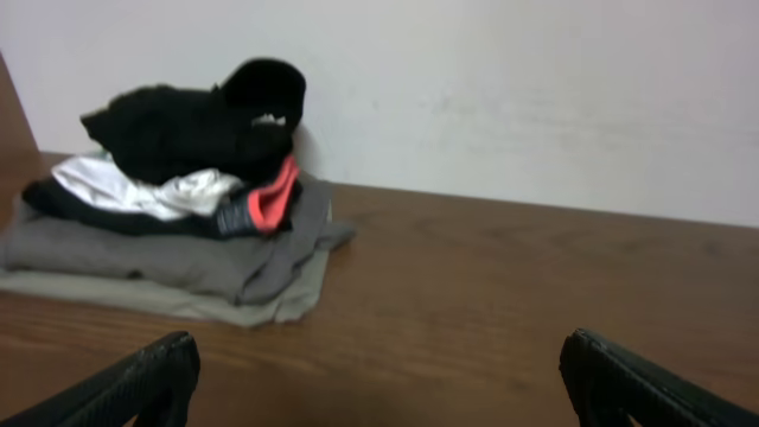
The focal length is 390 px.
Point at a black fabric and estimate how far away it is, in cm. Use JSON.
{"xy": [172, 132], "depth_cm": 40.3}
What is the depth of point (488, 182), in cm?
63.3
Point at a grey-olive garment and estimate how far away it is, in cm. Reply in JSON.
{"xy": [243, 268], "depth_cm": 35.0}
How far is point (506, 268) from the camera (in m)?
0.488
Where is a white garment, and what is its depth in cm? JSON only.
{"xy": [191, 195], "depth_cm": 38.6}
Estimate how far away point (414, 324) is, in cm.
39.0
